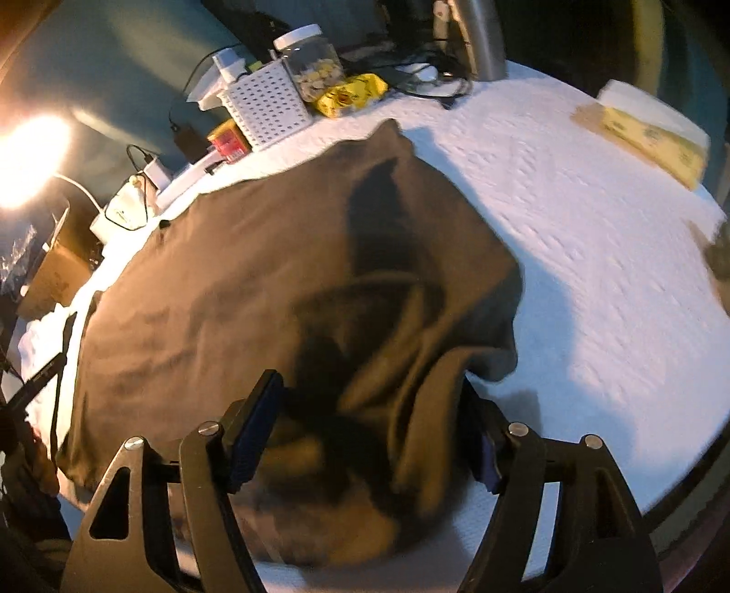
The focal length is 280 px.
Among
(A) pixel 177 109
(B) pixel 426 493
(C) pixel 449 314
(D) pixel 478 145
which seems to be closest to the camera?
(B) pixel 426 493

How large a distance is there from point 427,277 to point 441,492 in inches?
4.04

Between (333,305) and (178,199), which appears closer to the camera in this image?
(333,305)

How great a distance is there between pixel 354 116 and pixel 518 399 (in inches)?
14.15

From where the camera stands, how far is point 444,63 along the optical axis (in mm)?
294

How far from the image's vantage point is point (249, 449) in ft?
0.247

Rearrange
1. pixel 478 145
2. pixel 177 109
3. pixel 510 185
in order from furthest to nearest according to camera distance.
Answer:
pixel 177 109 > pixel 478 145 > pixel 510 185

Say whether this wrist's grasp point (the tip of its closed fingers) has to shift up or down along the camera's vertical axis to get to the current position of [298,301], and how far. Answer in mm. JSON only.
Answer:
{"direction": "up", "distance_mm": 34}

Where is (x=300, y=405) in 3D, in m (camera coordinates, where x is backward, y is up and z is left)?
(-0.127, -0.052, 0.029)

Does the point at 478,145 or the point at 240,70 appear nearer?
the point at 478,145

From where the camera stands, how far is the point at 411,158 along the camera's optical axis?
0.656ft

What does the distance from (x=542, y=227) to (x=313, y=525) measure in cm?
20.3

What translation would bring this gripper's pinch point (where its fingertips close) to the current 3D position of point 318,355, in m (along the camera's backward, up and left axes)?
(-0.005, 0.008, 0.022)

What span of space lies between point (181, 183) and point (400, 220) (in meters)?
0.429

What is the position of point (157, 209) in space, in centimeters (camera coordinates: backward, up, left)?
(-38.6, 15.9, 36.4)

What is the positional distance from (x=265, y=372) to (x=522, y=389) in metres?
0.112

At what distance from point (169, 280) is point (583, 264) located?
1.065 feet

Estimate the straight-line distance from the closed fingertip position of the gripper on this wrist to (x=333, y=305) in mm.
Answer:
39

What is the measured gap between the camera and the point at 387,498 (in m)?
0.094

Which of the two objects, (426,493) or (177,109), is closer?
(426,493)

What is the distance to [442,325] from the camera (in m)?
0.124

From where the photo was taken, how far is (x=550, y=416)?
95 mm

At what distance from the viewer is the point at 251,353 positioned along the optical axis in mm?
148

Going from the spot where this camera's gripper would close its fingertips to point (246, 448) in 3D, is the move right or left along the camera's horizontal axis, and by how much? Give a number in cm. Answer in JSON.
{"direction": "left", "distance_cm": 3.7}

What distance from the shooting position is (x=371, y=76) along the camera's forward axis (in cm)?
28.8

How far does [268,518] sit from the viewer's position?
10.0cm

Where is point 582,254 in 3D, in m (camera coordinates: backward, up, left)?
(-0.125, 0.025, -0.129)
